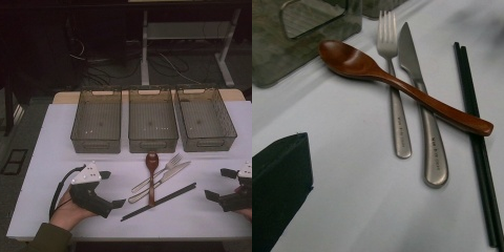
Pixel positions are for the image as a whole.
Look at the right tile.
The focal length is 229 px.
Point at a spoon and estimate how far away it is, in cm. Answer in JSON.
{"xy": [399, 83], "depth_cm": 20.7}
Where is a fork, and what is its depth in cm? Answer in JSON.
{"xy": [397, 105], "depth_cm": 20.5}
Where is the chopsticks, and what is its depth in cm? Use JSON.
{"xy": [480, 152], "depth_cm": 18.2}
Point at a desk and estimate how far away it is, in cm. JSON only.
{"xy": [352, 209], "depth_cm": 14.4}
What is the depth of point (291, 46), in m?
0.20
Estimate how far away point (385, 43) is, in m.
0.27
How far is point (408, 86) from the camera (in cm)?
20.7
